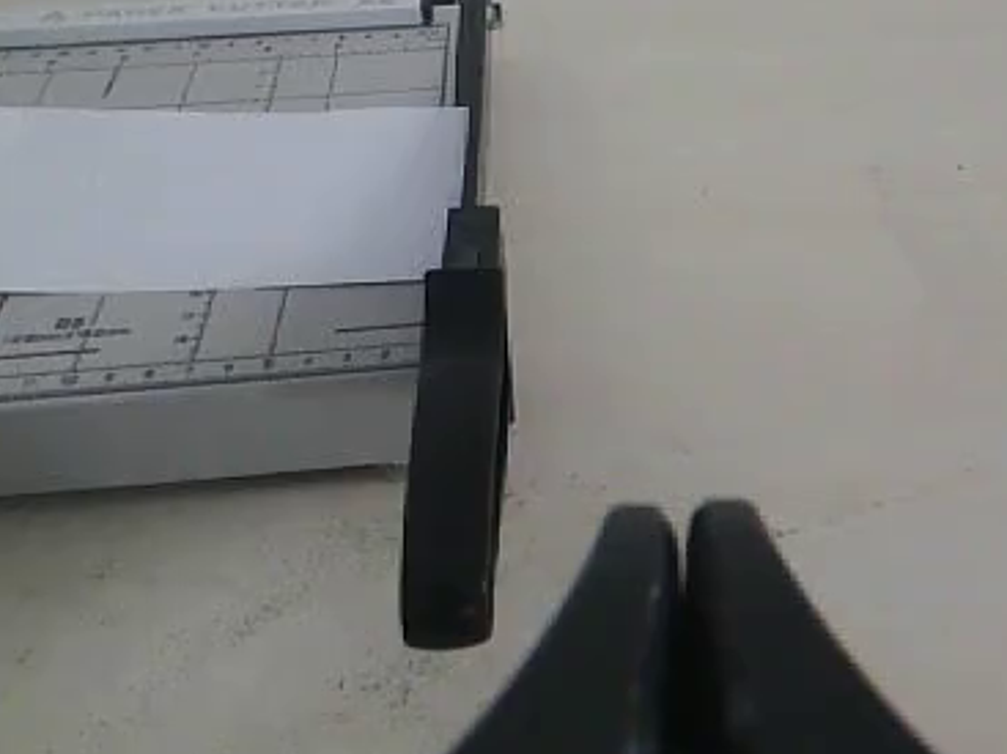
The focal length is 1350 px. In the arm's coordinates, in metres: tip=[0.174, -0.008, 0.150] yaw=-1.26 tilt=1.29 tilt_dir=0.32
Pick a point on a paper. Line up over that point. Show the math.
Paper: at (176, 196)
Spot straight below the gripper: below the picture
Error right in the picture ≈ -0.163 m
Error up in the picture ≈ 0.275 m
Picture right, in the arm's axes = (cos(yaw), sin(yaw)) = (cos(-1.26), sin(-1.26)) = (0.306, -0.952)
Picture up, in the arm's axes = (-sin(yaw), cos(yaw)) = (0.952, 0.306)
Move = error right · picture right + error up · picture up = -0.163 · (0.306, -0.952) + 0.275 · (0.952, 0.306) = (0.212, 0.239) m
New position = tip + move = (0.174, -0.008) + (0.212, 0.239) = (0.386, 0.231) m
Distance to move = √(0.212² + 0.239²) = 0.319 m
Lined up already (within 0.02 m)? 0.319 ≥ 0.02, so no
